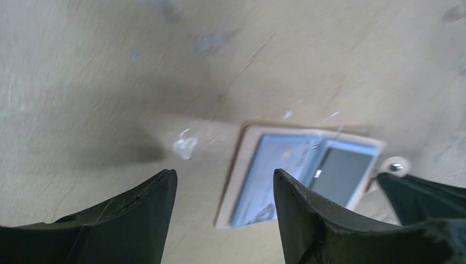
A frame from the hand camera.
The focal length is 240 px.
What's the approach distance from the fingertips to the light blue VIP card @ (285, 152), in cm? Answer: ~4.7 centimeters.
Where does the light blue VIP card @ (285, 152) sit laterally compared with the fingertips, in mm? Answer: Right 51 millimeters.
